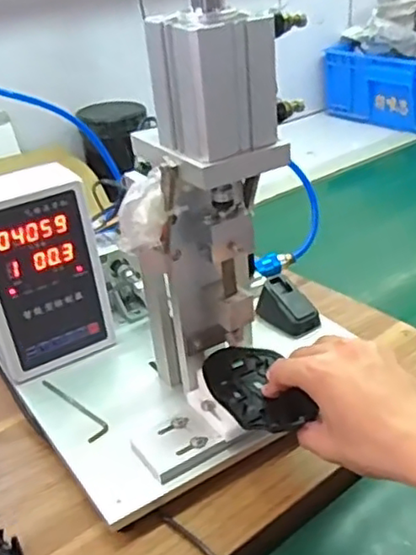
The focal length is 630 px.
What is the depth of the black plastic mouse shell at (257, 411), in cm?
51.3
